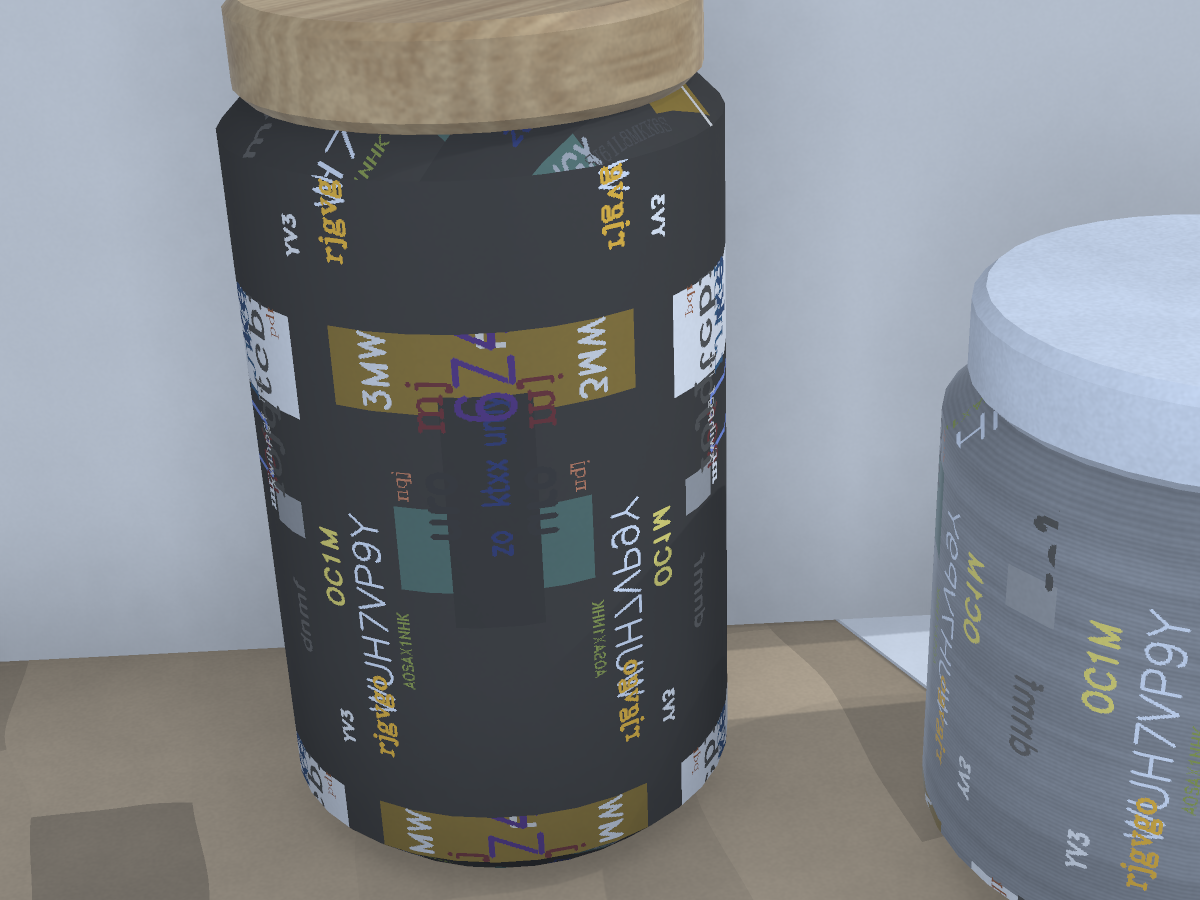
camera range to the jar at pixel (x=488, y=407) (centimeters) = 24.1
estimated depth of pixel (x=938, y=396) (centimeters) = 32.9
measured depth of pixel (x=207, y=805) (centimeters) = 30.1
